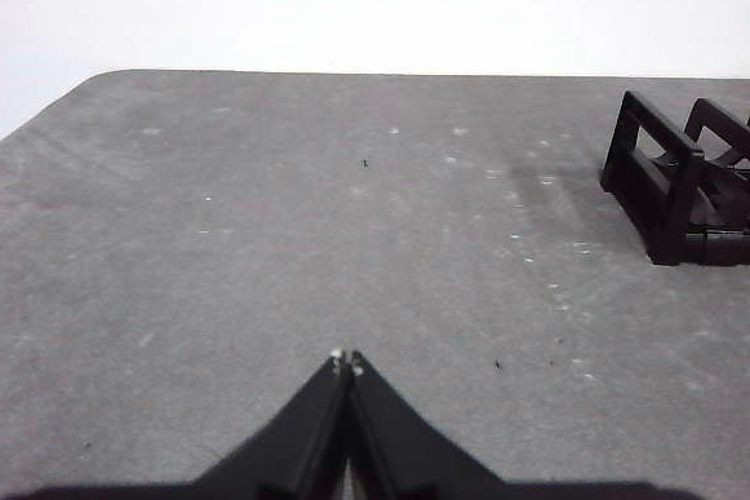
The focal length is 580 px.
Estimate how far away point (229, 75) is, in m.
0.725
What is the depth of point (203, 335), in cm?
32.3
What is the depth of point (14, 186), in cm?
46.4
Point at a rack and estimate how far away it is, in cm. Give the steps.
Position in the image: (680, 187)
Endpoints: (675, 123), (675, 265)
Size in the image = 265 - 123 = 142 px
Actual size ≈ 9.3 cm
Depth = focal length × actual size / size in the image = 580 × 9.3 / 142 = 38.0 cm
